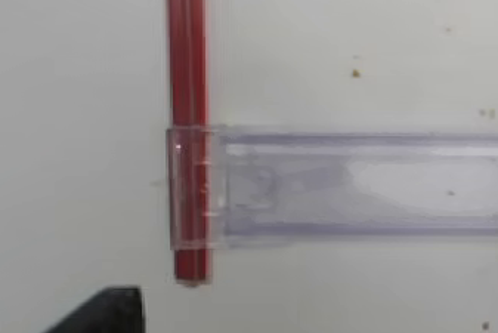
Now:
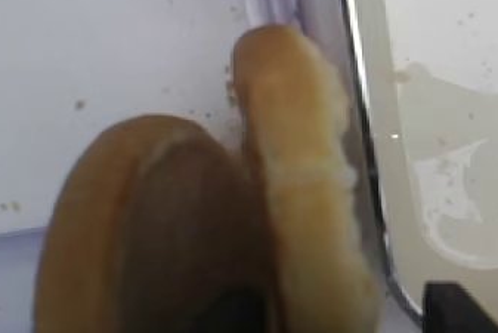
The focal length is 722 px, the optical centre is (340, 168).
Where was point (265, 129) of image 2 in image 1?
moved
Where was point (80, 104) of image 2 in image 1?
out of view
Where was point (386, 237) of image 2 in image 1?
out of view
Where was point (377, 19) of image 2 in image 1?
out of view
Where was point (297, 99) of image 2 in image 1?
out of view
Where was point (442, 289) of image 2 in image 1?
on the gripper
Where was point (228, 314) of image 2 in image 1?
on the gripper
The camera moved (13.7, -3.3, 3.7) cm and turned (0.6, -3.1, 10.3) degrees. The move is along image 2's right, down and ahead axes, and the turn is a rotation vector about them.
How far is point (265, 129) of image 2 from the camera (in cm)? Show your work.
In image 1: it moved, so can't triangulate
Estimated depth ~ 9.9 cm
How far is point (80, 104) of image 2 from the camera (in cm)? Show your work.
In image 1: out of view, so can't triangulate
Estimated depth ~ 17.7 cm
